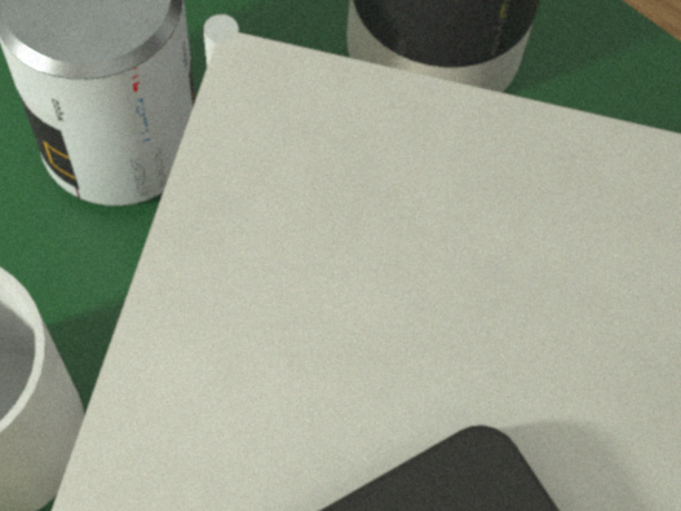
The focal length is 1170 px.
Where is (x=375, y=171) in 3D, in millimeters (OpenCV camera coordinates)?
(10, -24, 330)

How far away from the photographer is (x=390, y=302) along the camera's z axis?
313mm

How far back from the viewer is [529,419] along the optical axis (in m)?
0.301

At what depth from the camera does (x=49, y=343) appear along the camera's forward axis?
424 millimetres

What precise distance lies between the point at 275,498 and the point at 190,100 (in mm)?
261

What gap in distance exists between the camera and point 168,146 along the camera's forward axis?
20.11 inches

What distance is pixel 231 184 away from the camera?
0.326 metres

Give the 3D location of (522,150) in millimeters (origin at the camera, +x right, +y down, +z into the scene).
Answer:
(52, -30, 336)

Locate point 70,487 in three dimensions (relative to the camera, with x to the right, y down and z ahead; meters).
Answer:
(-0.067, 0.057, 0.288)

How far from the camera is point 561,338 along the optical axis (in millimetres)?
311

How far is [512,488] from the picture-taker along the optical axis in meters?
0.284

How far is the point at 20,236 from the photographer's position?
0.533 metres

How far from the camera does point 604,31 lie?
0.598 meters
